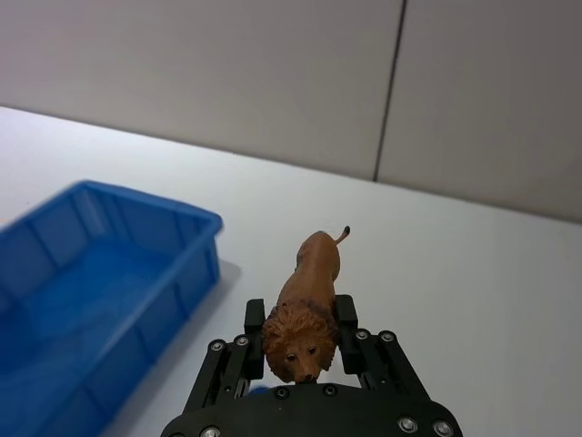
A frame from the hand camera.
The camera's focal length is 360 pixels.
What distance is pixel (354,74) from the camera at in centimetres? Just the number.
44.0
Pixel (274,331) is it farther from camera than pixel (449,102)?
Nope.
Quick one: depth of pixel (373,357) in centimetres? Just the number.
13.9
